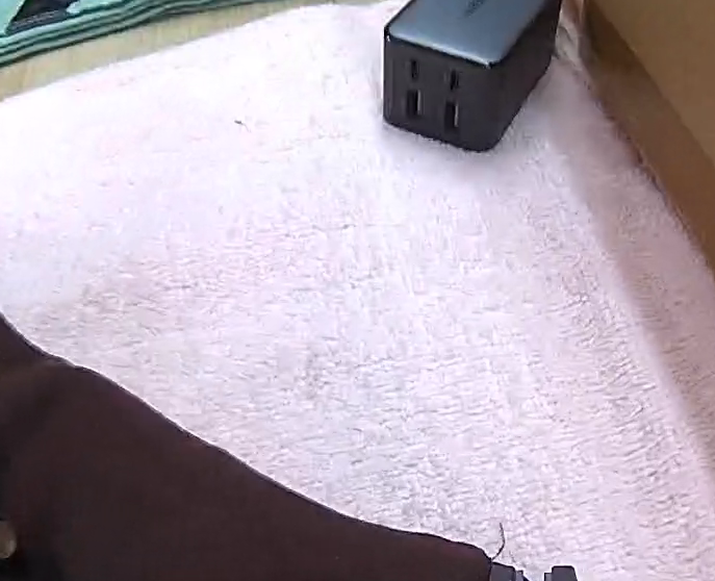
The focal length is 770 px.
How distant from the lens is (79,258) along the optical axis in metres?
0.257

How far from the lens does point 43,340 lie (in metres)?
0.236

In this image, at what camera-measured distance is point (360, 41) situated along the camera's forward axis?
310 millimetres

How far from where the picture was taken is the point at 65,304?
0.245m
